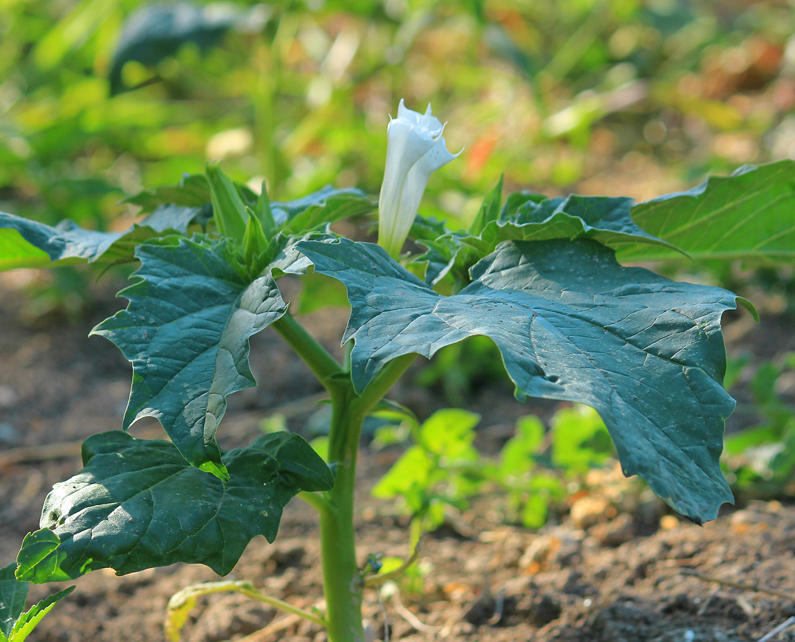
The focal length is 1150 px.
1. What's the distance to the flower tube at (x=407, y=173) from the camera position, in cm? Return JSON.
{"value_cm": 47.1}
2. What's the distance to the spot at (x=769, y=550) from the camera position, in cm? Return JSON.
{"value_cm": 59.7}
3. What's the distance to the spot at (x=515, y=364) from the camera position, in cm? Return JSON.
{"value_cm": 38.1}
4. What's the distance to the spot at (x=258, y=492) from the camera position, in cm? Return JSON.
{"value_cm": 43.8}
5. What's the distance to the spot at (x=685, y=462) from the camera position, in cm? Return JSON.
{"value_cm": 38.7}
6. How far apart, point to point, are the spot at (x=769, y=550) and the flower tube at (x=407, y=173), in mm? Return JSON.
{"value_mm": 289}
